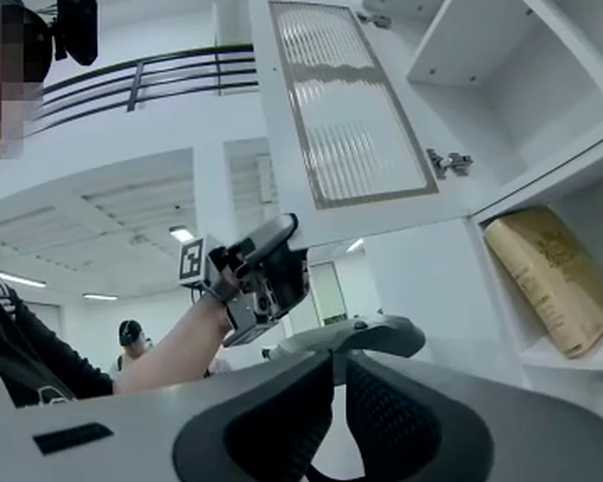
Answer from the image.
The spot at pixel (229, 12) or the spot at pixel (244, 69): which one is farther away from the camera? The spot at pixel (229, 12)
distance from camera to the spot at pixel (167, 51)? Roughly 242.1 cm
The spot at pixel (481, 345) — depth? Roughly 69.5 cm
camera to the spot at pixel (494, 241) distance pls Roughly 33.0 cm
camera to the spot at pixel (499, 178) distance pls Roughly 40.8 cm
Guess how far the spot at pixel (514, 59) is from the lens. Roughly 36.1 cm
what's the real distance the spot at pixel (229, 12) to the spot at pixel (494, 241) Roughly 420.5 cm
